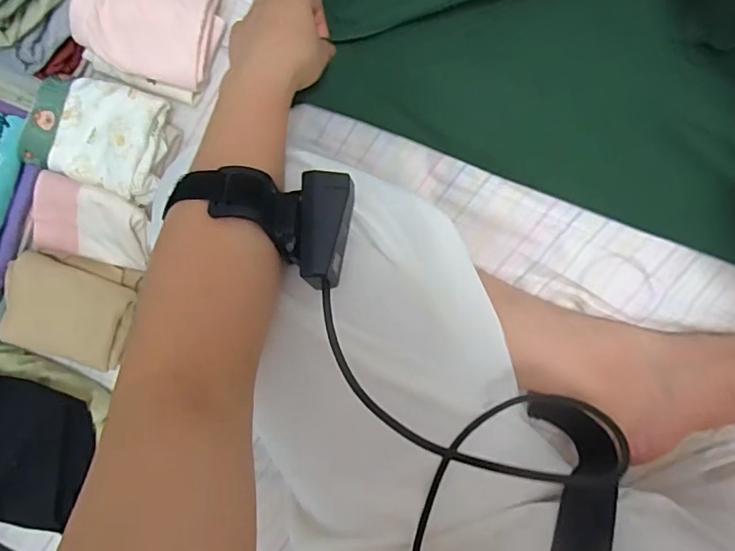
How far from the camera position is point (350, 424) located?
0.380m

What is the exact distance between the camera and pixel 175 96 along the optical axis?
444mm

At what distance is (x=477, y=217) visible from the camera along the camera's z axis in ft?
1.480

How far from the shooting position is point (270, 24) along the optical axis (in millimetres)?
349

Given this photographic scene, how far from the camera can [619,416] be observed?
425mm

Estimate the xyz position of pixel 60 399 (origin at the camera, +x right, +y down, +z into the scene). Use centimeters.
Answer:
(-28.8, 11.6, 48.8)

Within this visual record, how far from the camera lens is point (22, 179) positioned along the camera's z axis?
1.488ft

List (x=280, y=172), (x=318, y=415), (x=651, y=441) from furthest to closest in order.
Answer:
(x=651, y=441), (x=318, y=415), (x=280, y=172)

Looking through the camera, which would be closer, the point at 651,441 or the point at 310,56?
the point at 310,56

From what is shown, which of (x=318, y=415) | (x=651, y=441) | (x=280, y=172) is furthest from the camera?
(x=651, y=441)

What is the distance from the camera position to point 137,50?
1.346 feet

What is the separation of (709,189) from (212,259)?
1.259 feet

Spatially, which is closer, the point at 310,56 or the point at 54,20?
the point at 310,56

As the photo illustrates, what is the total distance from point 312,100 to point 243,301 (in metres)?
0.217

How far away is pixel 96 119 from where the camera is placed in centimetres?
42.8

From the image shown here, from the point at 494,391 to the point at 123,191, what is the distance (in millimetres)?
342

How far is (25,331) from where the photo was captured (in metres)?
0.450

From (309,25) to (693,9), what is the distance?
27.7 cm

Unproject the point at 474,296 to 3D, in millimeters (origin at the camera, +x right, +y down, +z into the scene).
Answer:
(79, 15, 401)

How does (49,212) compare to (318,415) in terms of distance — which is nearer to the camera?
(318,415)

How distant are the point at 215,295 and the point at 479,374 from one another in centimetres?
21.1

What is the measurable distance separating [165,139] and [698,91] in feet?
1.390

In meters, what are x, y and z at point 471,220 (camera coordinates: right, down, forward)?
(0.088, -0.048, 0.460)
